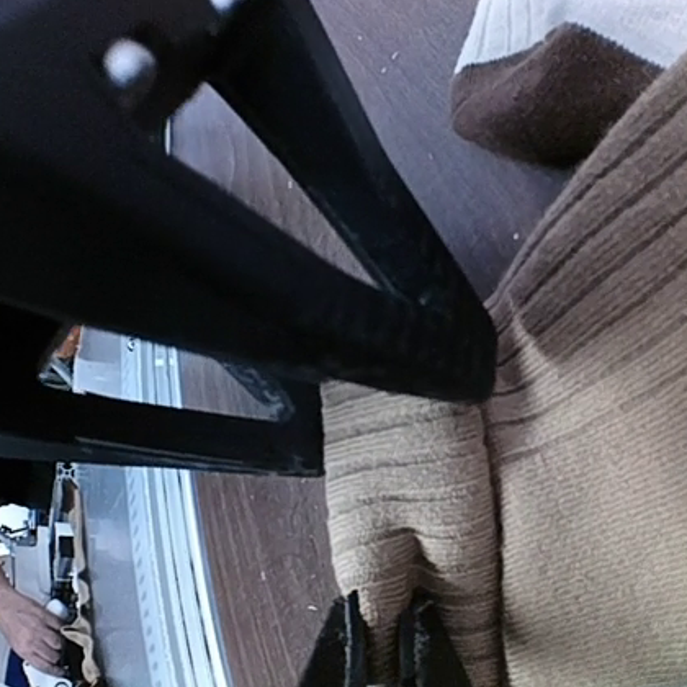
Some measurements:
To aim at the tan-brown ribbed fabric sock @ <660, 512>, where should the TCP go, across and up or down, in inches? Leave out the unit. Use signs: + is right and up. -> [1.5, 1.4]
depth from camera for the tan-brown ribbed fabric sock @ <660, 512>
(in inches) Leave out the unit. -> 2.7
